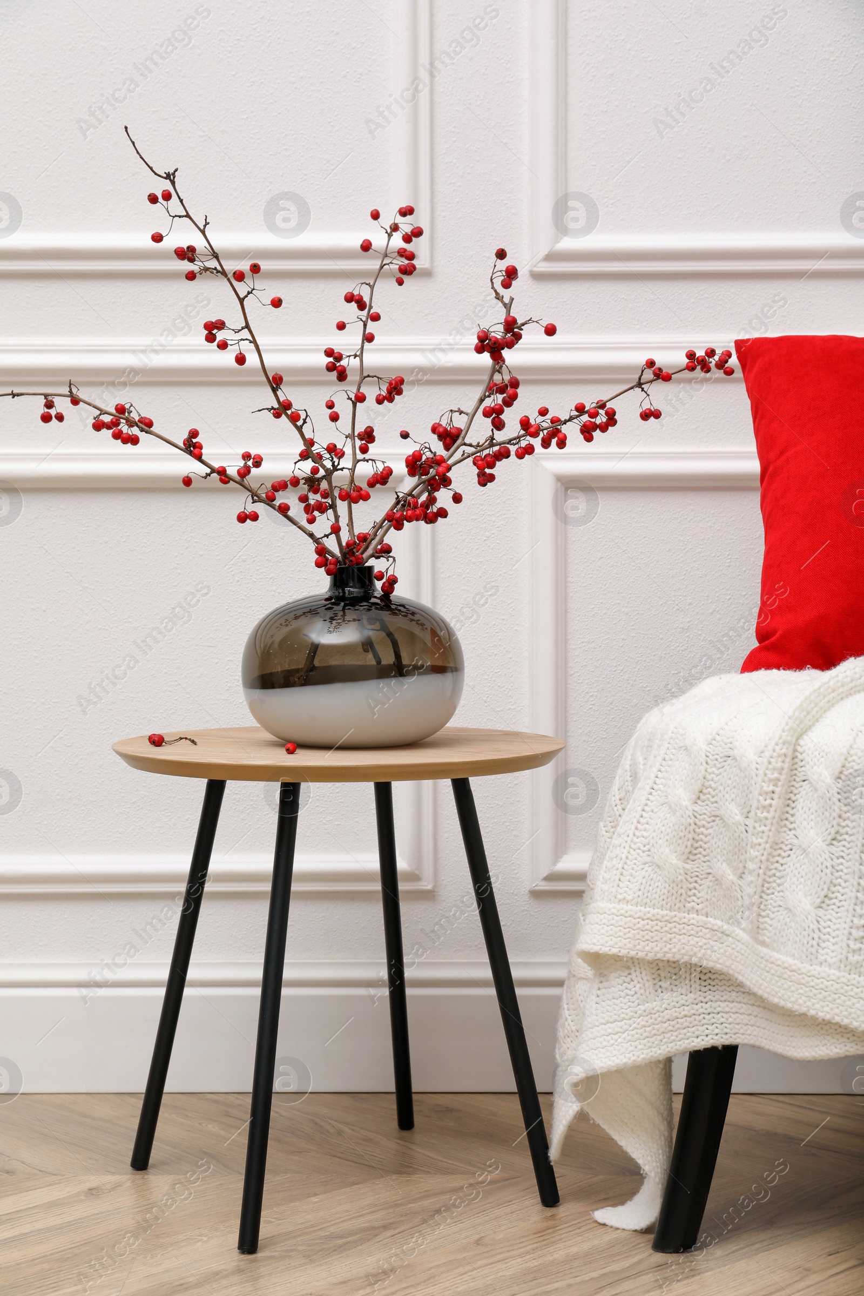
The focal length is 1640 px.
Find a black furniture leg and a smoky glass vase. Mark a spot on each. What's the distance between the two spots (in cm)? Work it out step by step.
Black furniture leg: at (268, 1016), depth ~ 159.6 cm
Smoky glass vase: at (351, 668), depth ~ 166.7 cm
Difference across the image ~ 34.8 cm
Depth difference = 166.7 - 159.6 = 7.1 cm
Straight-line distance = sqrt(difference across the image**2 + depth difference**2) = sqrt(34.8**2 + 7.1**2) = 35.5 cm
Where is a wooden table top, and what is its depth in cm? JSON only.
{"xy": [338, 763], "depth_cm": 156.8}
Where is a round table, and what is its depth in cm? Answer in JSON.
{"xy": [336, 769], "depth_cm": 156.4}
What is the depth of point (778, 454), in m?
1.89
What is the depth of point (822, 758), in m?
1.52
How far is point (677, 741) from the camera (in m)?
1.61
